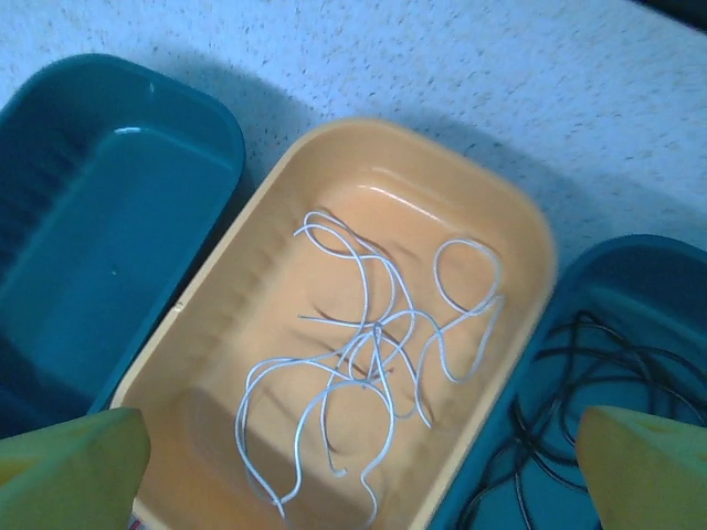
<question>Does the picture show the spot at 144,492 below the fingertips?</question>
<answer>Yes.</answer>
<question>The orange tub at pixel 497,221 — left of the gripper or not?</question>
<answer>no</answer>
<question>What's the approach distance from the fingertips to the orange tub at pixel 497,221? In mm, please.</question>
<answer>176 millimeters ahead.</answer>
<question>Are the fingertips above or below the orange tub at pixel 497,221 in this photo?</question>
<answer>The fingertips appear below the orange tub at pixel 497,221 in the photo.</answer>
